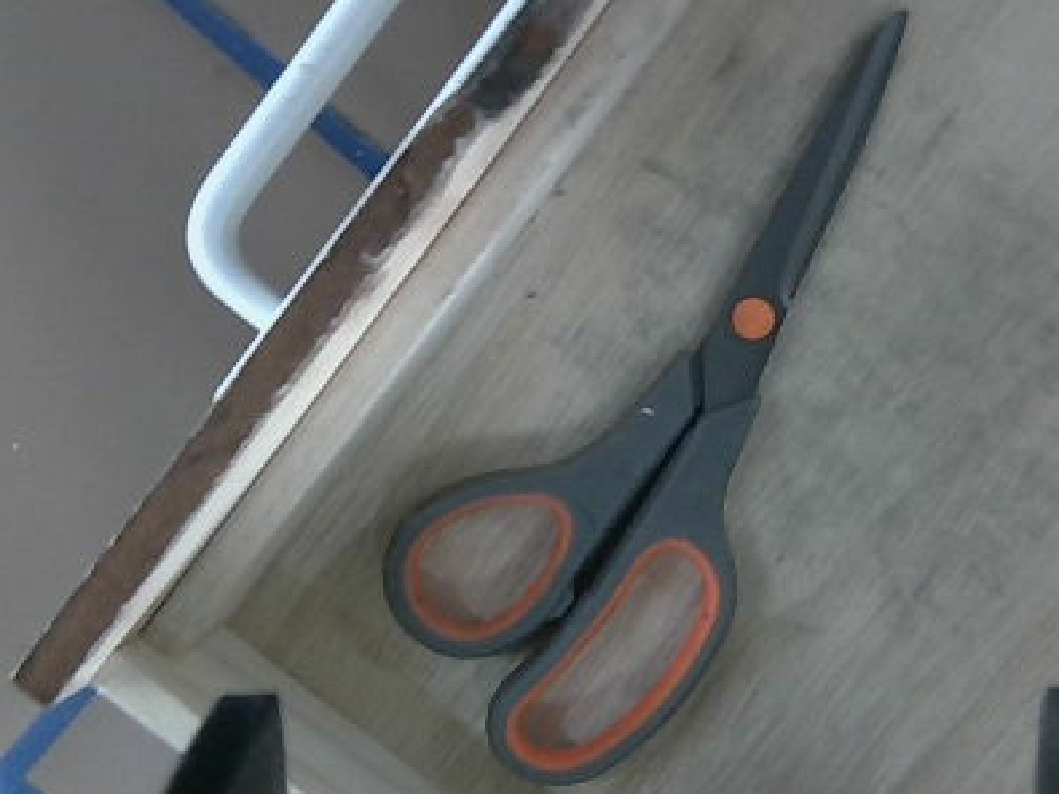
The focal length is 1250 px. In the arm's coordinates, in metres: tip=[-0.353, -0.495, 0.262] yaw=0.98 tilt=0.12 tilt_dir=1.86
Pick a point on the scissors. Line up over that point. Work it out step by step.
Scissors: pixel (593, 548)
Going straight down, the gripper lands at: (593, 502)
Gap right in the image ≈ 0.000 m
Gap up in the image ≈ -0.011 m
Image right, in the arm's axes = (cos(yaw), sin(yaw)) = (cos(0.98), sin(0.98)) = (0.557, 0.830)
Image up, in the arm's axes = (-sin(yaw), cos(yaw)) = (-0.830, 0.557)
Move = gap right × image right + gap up × image up = 0.000 × (0.557, 0.830) + (-0.011) × (-0.830, 0.557) = (0.009, -0.006) m
Target = tip + move = (-0.353, -0.495) + (0.009, -0.006) = (-0.344, -0.501) m
Length of the move = √(0.009² + (-0.006)²) = 0.011 m
Lined up before the move (within 0.02 m)? 0.011 < 0.02, so yes
